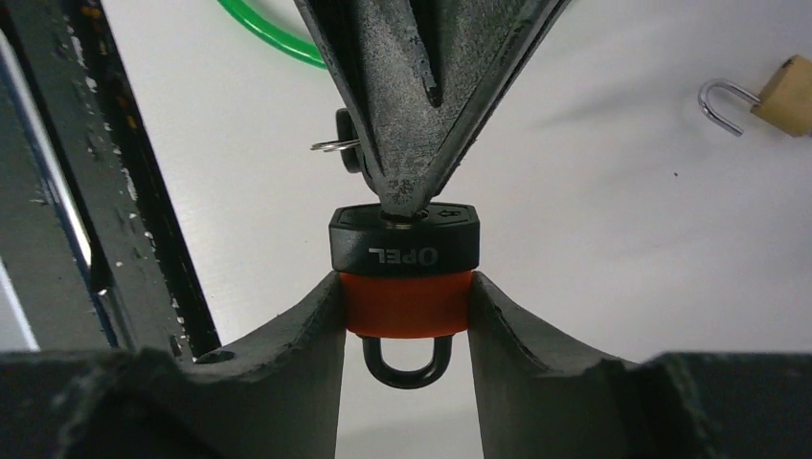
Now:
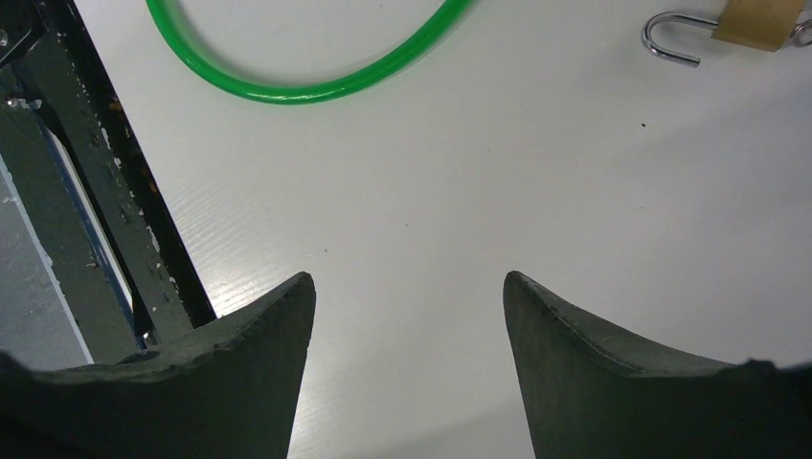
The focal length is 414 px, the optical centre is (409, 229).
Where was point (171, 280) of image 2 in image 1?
[147, 235]
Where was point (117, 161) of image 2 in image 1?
[91, 82]
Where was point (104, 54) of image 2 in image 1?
out of view
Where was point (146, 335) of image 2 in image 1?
[104, 291]
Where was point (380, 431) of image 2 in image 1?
[369, 419]
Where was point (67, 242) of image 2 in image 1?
[2, 167]
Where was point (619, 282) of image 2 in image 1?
[623, 309]
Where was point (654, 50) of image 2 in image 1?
[706, 110]
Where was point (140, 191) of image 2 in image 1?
[118, 125]
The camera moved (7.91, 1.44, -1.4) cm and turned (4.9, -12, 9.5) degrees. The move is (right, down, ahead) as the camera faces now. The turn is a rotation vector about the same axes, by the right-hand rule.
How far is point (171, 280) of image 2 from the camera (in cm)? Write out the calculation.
In image 1: (147, 235)
Lens distortion: small
Without the rotation = (147, 235) rotated by (-4.9, 12, -9.5) degrees = (260, 301)
Shift in x = 260 - 171 = 89 px
Pixels from centre = 260 - 409 = -149 px
Depth = (focal length * move right - pixels from centre * move ahead) / shift = (414 * 7.91 - (-149) * (-1.4)) / 89 = (3274.74 - 208.6) / 89 = 3066.14 / 89 = 34.5 cm
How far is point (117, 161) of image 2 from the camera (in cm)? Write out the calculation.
In image 1: (91, 82)
Lens distortion: small
Without the rotation = (91, 82) rotated by (-4.9, 12, -9.5) degrees = (202, 176)
Shift in x = 202 - 117 = 85 px
Pixels from centre = 202 - 409 = -207 px
Depth = (focal length * move right - pixels from centre * move ahead) / shift = (414 * 7.91 - (-207) * (-1.4)) / 85 = (3274.74 - 289.8) / 85 = 2984.94 / 85 = 35.1 cm
